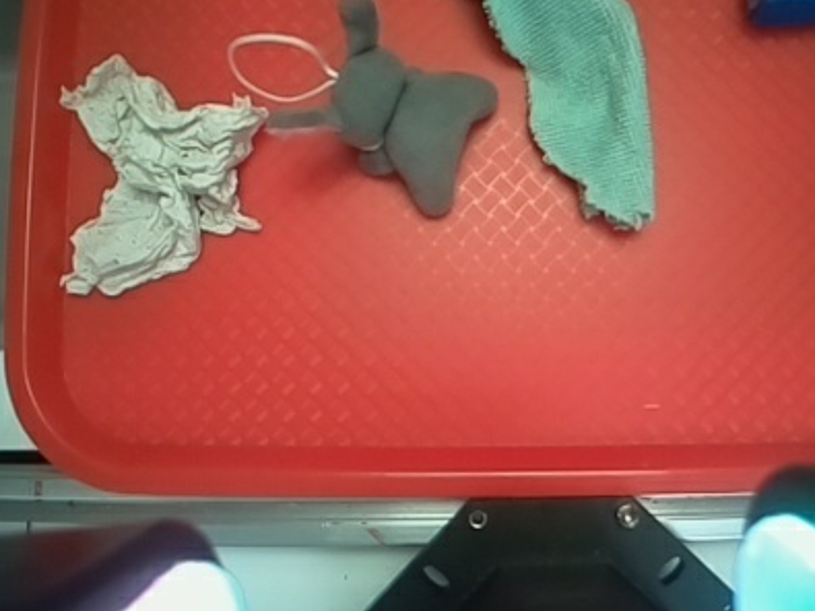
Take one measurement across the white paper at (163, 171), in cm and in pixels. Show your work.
Actual size ≈ 7.9 cm
Opposite edges: (163, 83), (163, 277)
Apparent size = 277 - 83 = 194 px
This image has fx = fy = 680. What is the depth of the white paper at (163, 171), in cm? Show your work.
Distance = focal length * actual size / apparent size = 680 * 7.9 / 194 = 27.7 cm
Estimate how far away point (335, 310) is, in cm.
27.8
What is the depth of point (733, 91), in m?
0.29
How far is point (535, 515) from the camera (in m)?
0.26
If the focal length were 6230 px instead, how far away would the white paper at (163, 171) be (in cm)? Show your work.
Distance = focal length * actual size / apparent size = 6230 * 7.9 / 194 = 253.7 cm
